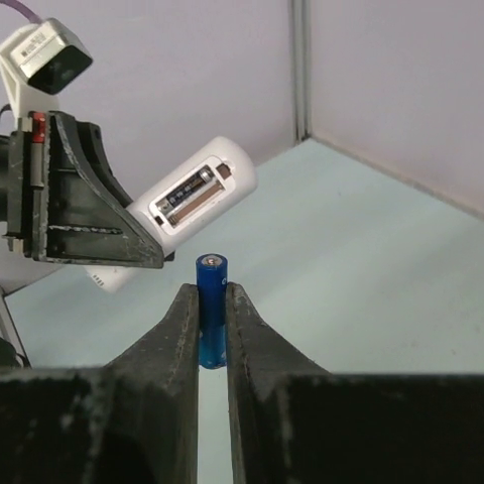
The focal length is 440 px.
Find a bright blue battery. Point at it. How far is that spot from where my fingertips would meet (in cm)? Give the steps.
Where the fingertips would meet: pixel (213, 293), depth ≈ 14.9 cm
Bright blue battery: pixel (212, 292), depth ≈ 13.7 cm
Ahead = object depth - fingertip depth = 13.7 - 14.9 = -1.2 cm
Right of the fingertips ≈ 0.0 cm
Down from the fingertips ≈ -0.2 cm
Distance = √(ahead² + right² + down²) = √((-1.2)² + 0.0² + (-0.2)²) = 1.2 cm
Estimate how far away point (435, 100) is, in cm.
71.3
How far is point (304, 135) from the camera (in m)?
1.020
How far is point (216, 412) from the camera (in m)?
0.529
